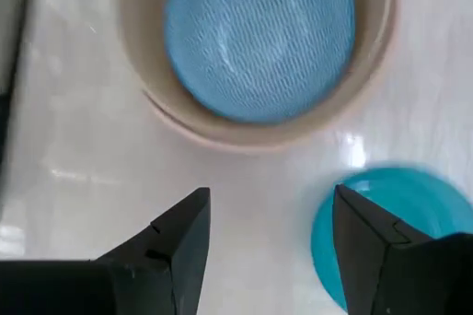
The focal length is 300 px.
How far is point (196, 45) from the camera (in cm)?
21.1
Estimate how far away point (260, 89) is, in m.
0.201
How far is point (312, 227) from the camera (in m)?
0.268
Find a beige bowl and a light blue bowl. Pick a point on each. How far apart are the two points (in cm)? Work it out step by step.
Beige bowl: pixel (227, 134), depth ≈ 19.7 cm
Light blue bowl: pixel (260, 37), depth ≈ 20.4 cm
Gap across the image ≈ 7.1 cm
Depth gap = 20.4 − 19.7 = 0.7 cm
Straight-line distance = √(gap across the image² + depth gap²) = √(7.1² + 0.7²) = 7.1 cm
